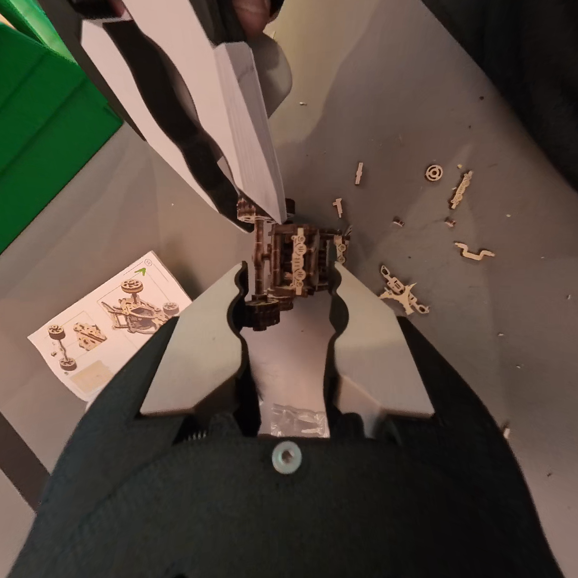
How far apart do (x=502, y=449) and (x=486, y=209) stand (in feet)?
0.71

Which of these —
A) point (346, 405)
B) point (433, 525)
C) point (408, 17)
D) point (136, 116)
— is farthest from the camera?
point (408, 17)

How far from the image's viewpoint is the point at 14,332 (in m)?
0.26

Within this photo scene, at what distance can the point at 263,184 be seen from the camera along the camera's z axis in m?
0.10

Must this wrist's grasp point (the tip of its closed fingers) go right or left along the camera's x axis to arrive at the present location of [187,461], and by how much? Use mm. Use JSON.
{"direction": "left", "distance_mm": 20}

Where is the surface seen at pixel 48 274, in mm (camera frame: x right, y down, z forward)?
(-247, -15, 250)

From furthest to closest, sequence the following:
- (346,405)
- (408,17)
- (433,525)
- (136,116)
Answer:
(408,17) → (136,116) → (346,405) → (433,525)

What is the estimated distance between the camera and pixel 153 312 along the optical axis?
8.68 inches

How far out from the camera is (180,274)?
23.6cm

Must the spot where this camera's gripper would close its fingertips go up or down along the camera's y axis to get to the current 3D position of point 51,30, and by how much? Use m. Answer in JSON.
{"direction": "up", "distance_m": 0.178}

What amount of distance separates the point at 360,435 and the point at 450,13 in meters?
0.32

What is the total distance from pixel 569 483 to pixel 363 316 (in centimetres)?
29.4

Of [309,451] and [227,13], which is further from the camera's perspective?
[227,13]

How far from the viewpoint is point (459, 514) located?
42 millimetres

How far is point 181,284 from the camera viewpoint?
0.776ft

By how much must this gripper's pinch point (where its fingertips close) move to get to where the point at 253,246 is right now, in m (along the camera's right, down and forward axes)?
(-0.033, -0.024, 0.076)

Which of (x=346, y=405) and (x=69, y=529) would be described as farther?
(x=346, y=405)

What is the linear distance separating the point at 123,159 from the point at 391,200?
10.02 inches

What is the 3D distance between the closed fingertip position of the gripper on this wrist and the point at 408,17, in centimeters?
23.5

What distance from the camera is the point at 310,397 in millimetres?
231

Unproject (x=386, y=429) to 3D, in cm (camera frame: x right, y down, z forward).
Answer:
(2.4, 3.5, 6.0)

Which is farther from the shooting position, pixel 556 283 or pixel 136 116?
pixel 556 283

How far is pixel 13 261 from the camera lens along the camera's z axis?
253 millimetres

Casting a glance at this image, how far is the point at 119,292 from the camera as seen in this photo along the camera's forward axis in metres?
0.22

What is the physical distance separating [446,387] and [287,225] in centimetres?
9.1

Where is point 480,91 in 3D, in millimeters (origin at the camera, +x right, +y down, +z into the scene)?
(157, -161, 199)
